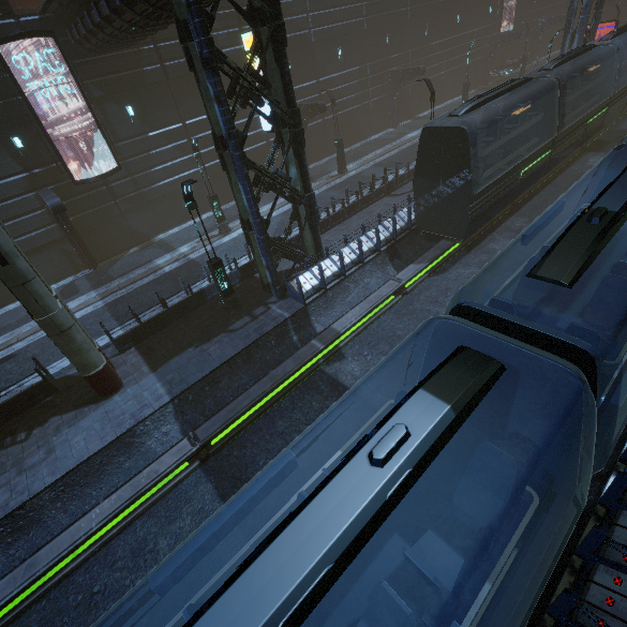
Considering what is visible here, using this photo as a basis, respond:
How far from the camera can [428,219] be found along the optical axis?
52.8 feet

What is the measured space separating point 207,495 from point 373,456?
27.4 ft

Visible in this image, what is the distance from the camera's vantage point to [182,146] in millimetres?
21969

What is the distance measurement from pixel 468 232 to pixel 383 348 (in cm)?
703

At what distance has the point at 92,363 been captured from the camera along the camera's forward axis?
1111 centimetres

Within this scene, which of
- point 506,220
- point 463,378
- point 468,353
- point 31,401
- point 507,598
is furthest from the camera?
point 506,220

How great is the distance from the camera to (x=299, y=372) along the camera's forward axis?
40.8 feet

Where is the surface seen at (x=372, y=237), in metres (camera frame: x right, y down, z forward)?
(2.78, -3.65, 16.30)

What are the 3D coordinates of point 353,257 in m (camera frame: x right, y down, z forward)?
(1.78, -2.55, 15.55)

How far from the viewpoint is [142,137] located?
20247 mm

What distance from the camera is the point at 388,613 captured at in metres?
3.47

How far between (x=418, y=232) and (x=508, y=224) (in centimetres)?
519

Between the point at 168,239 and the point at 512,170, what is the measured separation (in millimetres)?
19887

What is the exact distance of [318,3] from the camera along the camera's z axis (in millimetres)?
24478

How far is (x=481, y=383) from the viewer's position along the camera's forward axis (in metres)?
3.94

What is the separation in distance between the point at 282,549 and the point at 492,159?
66.6 ft

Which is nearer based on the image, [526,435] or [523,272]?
[526,435]

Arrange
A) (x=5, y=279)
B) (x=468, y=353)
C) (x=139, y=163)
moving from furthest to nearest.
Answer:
(x=139, y=163) > (x=5, y=279) > (x=468, y=353)

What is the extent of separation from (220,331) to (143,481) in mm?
5788

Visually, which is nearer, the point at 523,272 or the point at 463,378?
the point at 463,378

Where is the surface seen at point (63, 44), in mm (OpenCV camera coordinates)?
(-12585, -13560, 16464)

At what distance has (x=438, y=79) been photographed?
36.5 metres

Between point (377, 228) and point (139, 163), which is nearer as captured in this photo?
point (377, 228)
